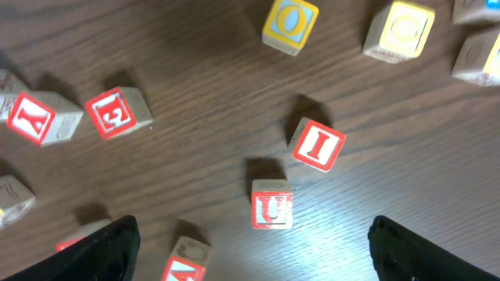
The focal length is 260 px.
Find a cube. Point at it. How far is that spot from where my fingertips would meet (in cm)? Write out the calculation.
Where the fingertips would meet: at (249, 230), depth ≈ 9.5 cm
Cube: at (401, 23), depth ≈ 16.6 cm
Ahead = object depth − fingertip depth = 16.6 − 9.5 = 7.1 cm
Right of the fingertips ≈ 10.0 cm
Down from the fingertips ≈ -11.1 cm
Straight-line distance = √(ahead² + right² + down²) = √(7.1² + 10.0² + (-11.1)²) = 16.5 cm
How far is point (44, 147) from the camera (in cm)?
21.9
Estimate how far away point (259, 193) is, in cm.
18.9
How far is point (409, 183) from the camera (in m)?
0.21
